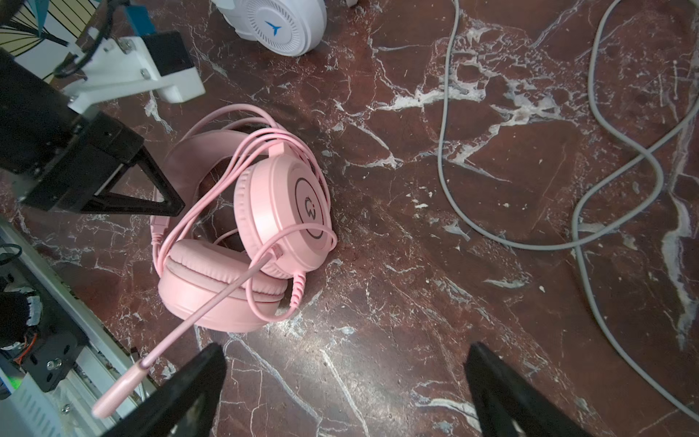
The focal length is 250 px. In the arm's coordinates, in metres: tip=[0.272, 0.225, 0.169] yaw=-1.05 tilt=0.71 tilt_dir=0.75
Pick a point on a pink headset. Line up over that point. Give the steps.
Pink headset: pixel (280, 196)
Where the gripper would land: (370, 303)
Gap right in the image ~ -0.055 m
Gap up in the image ~ 0.079 m
Image right, in the arm's axes = (cos(yaw), sin(yaw)) = (cos(-1.05), sin(-1.05)) = (0.498, -0.867)
Image up, in the arm's axes = (-sin(yaw), cos(yaw)) = (0.867, 0.498)
Move = gap right * image right + gap up * image up = -0.055 * (0.498, -0.867) + 0.079 * (0.867, 0.498) = (0.041, 0.087) m
Target = tip + move = (0.272, 0.225) + (0.041, 0.087) = (0.313, 0.312) m
Length of the move = sqrt(0.041**2 + 0.087**2) = 0.096 m
Lined up before the move (within 0.02 m)? 0.096 >= 0.02, so no
